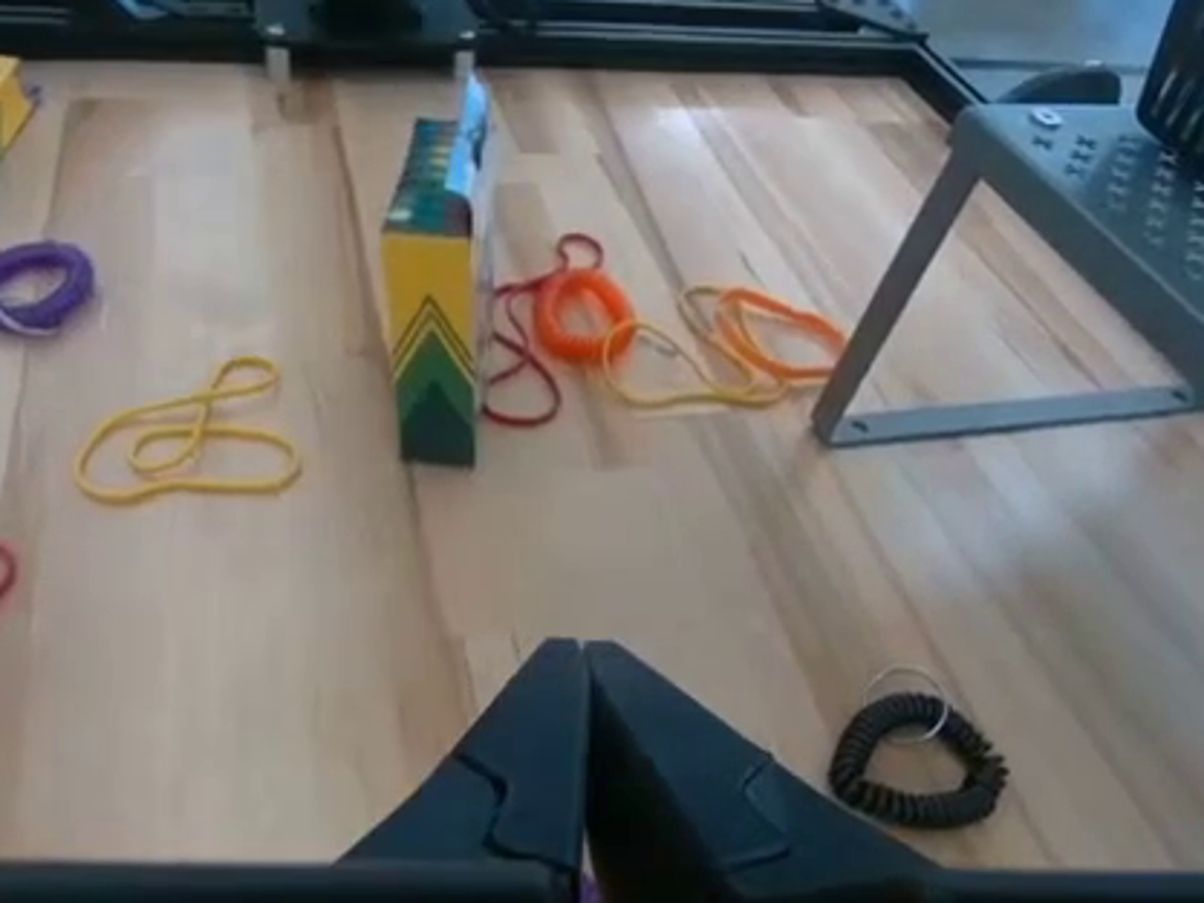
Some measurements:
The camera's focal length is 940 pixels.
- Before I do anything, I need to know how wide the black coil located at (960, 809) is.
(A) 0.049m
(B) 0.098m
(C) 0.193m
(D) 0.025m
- (A)
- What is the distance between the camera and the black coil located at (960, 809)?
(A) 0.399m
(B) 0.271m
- (B)
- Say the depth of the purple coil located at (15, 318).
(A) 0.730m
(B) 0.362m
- (B)
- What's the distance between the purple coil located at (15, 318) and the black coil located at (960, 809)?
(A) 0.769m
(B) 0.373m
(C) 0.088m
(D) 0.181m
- (B)
